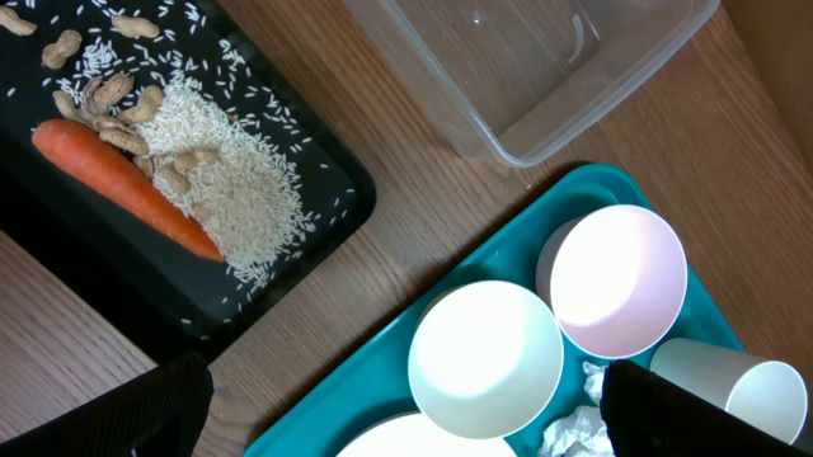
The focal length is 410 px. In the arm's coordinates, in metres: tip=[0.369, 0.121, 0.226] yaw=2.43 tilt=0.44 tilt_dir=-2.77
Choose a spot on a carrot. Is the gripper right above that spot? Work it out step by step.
Carrot: pixel (85, 158)
Where the gripper would land: (342, 251)
Offset right in the image: about -0.162 m
Offset up in the image: about 0.066 m
Image right, in the arm's axes = (cos(yaw), sin(yaw)) = (cos(2.43), sin(2.43)) = (-0.757, 0.653)
Image up, in the arm's axes = (-sin(yaw), cos(yaw)) = (-0.653, -0.757)
Move = offset right * image right + offset up * image up = -0.162 * (-0.757, 0.653) + 0.066 * (-0.653, -0.757) = (0.080, -0.156) m
Target = tip + move = (0.369, 0.121) + (0.080, -0.156) = (0.449, -0.035) m
Distance to move = sqrt(0.080^2 + (-0.156)^2) = 0.175 m
Lined up (within 0.02 m)? 0.175 >= 0.02, so no
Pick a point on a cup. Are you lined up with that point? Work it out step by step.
Cup: pixel (611, 267)
Where the gripper would land: (342, 251)
Offset right in the image: about 0.223 m
Offset up in the image: about -0.015 m
Image right, in the arm's axes = (cos(yaw), sin(yaw)) = (cos(2.43), sin(2.43)) = (-0.757, 0.653)
Image up, in the arm's axes = (-sin(yaw), cos(yaw)) = (-0.653, -0.757)
Move = offset right * image right + offset up * image up = 0.223 * (-0.757, 0.653) + (-0.015) * (-0.653, -0.757) = (-0.159, 0.157) m
Target = tip + move = (0.369, 0.121) + (-0.159, 0.157) = (0.210, 0.278) m
Distance to move = sqrt((-0.159)^2 + 0.157^2) = 0.223 m
Lined up (within 0.02 m)? 0.223 >= 0.02, so no
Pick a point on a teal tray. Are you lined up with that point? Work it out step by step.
Teal tray: pixel (360, 395)
Where the gripper would land: (342, 251)
Offset right in the image: about 0.013 m
Offset up in the image: about -0.116 m
Image right, in the arm's axes = (cos(yaw), sin(yaw)) = (cos(2.43), sin(2.43)) = (-0.757, 0.653)
Image up, in the arm's axes = (-sin(yaw), cos(yaw)) = (-0.653, -0.757)
Move = offset right * image right + offset up * image up = 0.013 * (-0.757, 0.653) + (-0.116) * (-0.653, -0.757) = (0.066, 0.096) m
Target = tip + move = (0.369, 0.121) + (0.066, 0.096) = (0.435, 0.217) m
Distance to move = sqrt(0.066^2 + 0.096^2) = 0.116 m
Lined up (within 0.02 m)? 0.116 >= 0.02, so no
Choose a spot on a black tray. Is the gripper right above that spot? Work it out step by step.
Black tray: pixel (156, 290)
Where the gripper would land: (342, 251)
Offset right in the image: about -0.133 m
Offset up in the image: about -0.025 m
Image right, in the arm's axes = (cos(yaw), sin(yaw)) = (cos(2.43), sin(2.43)) = (-0.757, 0.653)
Image up, in the arm's axes = (-sin(yaw), cos(yaw)) = (-0.653, -0.757)
Move = offset right * image right + offset up * image up = -0.133 * (-0.757, 0.653) + (-0.025) * (-0.653, -0.757) = (0.117, -0.068) m
Target = tip + move = (0.369, 0.121) + (0.117, -0.068) = (0.486, 0.053) m
Distance to move = sqrt(0.117^2 + (-0.068)^2) = 0.135 m
Lined up (within 0.02 m)? 0.135 >= 0.02, so no
